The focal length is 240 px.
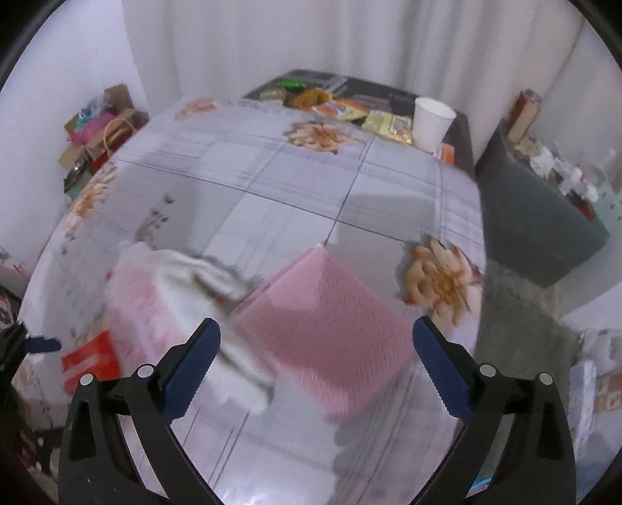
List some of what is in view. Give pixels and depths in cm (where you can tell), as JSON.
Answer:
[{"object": "pink sheet", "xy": [330, 322], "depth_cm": 14.5}, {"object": "red wrapper", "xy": [91, 359]}, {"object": "table", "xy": [272, 186], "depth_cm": 20.6}, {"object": "grey cluttered side cabinet", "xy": [536, 217]}]

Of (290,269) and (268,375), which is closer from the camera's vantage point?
(268,375)

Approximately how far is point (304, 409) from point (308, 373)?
0.074ft

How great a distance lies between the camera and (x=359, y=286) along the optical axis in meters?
0.158

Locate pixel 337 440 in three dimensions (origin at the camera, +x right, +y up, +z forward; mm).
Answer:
(12, -109, 108)

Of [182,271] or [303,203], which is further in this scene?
[303,203]

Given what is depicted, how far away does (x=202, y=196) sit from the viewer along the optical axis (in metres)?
0.201

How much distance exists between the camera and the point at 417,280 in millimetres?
161

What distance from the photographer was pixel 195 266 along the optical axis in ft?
0.534

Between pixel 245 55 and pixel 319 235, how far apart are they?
86.5 centimetres

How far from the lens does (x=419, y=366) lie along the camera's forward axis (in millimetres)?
131

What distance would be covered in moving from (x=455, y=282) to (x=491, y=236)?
656 millimetres

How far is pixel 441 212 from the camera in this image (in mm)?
198

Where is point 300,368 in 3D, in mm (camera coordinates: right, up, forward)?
(-10, -68, 131)

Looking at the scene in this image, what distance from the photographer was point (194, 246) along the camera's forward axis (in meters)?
0.173

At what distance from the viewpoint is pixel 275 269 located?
165 mm

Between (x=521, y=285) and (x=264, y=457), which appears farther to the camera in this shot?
(x=521, y=285)
